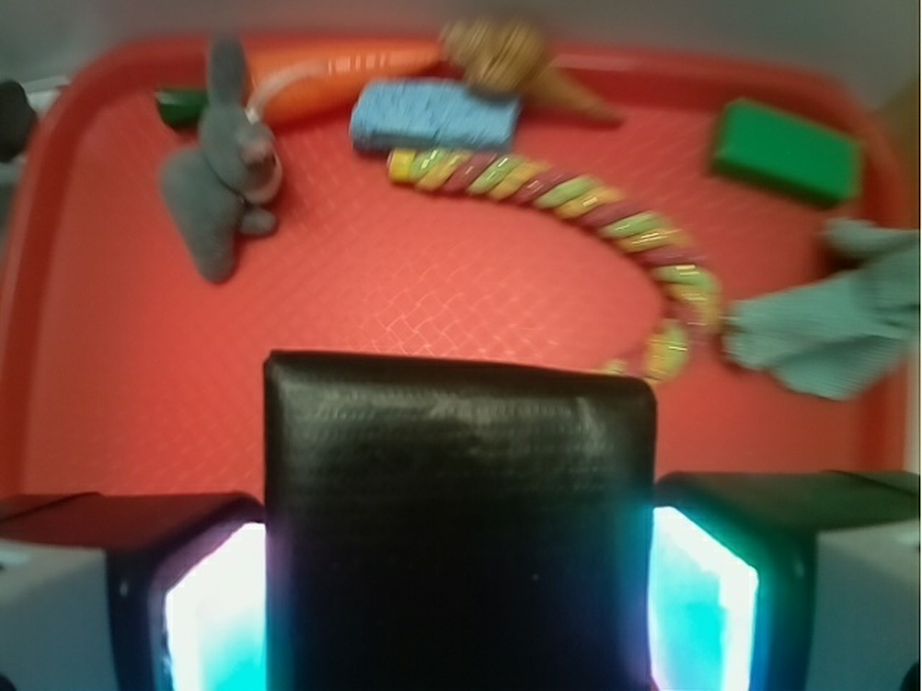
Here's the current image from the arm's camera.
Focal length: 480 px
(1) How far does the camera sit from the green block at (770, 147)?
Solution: roughly 7.7 inches
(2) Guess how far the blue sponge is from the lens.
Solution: roughly 8.0 inches
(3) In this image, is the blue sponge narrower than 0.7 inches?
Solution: nope
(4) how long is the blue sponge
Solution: roughly 2.8 inches
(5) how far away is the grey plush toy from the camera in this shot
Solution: roughly 7.4 inches
